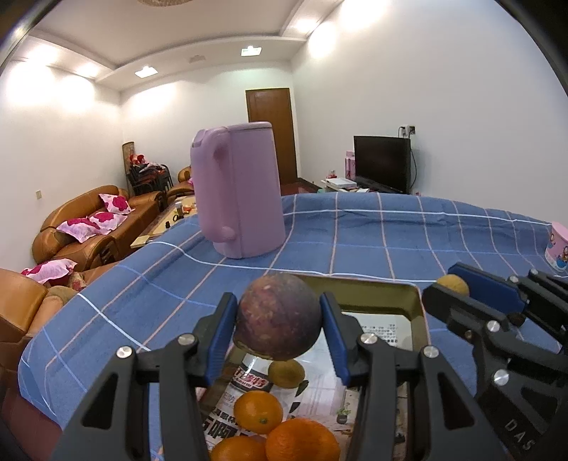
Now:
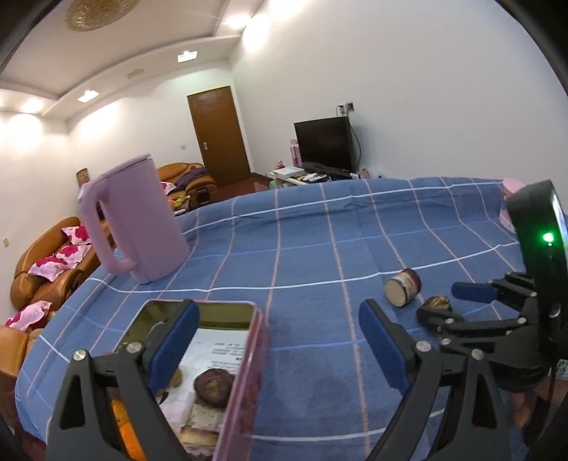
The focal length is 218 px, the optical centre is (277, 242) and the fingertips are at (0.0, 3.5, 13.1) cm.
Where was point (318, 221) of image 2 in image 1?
[414, 229]
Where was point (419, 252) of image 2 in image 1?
[495, 269]
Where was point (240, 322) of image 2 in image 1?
[385, 307]
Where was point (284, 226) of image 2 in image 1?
[386, 228]
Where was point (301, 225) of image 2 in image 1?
[400, 230]
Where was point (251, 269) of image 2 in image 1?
[366, 261]
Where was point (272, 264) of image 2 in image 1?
[386, 259]
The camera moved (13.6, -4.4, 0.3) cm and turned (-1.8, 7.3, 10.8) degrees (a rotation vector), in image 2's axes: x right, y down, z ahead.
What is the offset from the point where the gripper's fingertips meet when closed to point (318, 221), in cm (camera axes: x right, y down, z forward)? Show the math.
Same point in image 1: (414, 229)
Lens distortion: too large to triangulate
Depth by eye ~ 37.7 cm
Right of the camera ~ 7.2 cm
Down from the camera ~ -3.8 cm
Offset = (right, down, depth) - fingertips = (7.2, -3.8, 37.7) - (0.0, 3.5, 13.1) = (7.2, -7.3, 24.6) cm
Is that point where the fingertips would close? no
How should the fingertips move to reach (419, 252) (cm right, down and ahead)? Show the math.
Same point in image 1: (495, 269)
Lens distortion: too large to triangulate
Depth by eye ~ 26.9 cm
Right of the camera ~ 20.8 cm
Down from the camera ~ 1.4 cm
Offset = (right, down, depth) - fingertips = (20.8, 1.4, 26.9) - (0.0, 3.5, 13.1) = (20.8, -2.1, 13.8) cm
Is that point where the fingertips would close? no
